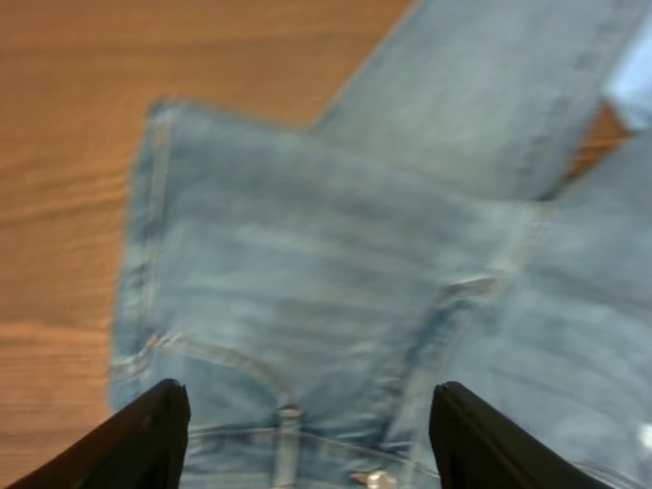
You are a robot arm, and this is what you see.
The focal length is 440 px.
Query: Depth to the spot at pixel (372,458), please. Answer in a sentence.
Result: The distance between the lens and the spot at pixel (372,458) is 296 mm.
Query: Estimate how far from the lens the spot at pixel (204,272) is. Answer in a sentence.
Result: The camera depth at the spot at pixel (204,272) is 263 mm.
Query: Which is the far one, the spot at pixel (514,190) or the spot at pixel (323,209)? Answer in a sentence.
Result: As for the spot at pixel (514,190) and the spot at pixel (323,209), the farther away is the spot at pixel (514,190).
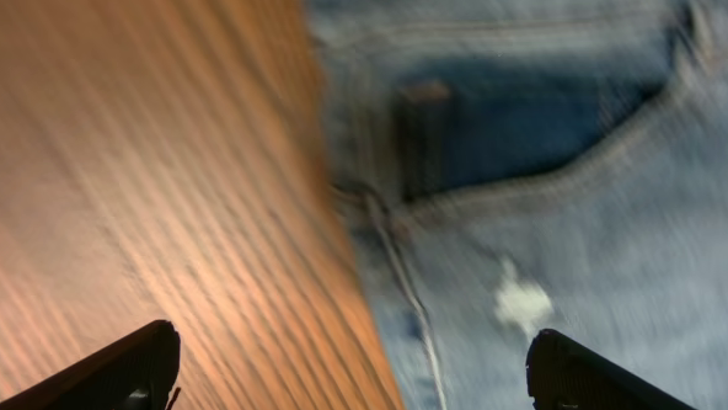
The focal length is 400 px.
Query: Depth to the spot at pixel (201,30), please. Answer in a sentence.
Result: The distance between the lens and the spot at pixel (201,30) is 128 mm.
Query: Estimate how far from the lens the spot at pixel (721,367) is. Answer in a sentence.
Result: The camera depth at the spot at pixel (721,367) is 166 mm.
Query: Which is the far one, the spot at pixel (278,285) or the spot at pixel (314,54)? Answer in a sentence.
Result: As for the spot at pixel (278,285) and the spot at pixel (314,54), the farther away is the spot at pixel (278,285).
